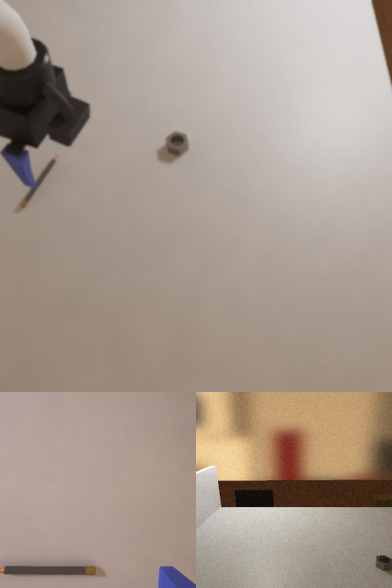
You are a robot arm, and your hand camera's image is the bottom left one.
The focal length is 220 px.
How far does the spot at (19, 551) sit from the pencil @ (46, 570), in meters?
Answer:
Around 0.033 m, point to point.
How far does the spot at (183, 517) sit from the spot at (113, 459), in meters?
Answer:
Around 0.094 m, point to point.
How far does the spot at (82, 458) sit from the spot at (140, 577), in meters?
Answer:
Around 0.138 m, point to point.
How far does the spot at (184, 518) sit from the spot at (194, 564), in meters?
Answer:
Around 0.051 m, point to point.
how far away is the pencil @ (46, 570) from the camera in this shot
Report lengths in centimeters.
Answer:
It's roughly 21.9 cm from the lens.
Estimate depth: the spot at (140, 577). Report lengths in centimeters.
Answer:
Its depth is about 23.8 cm.
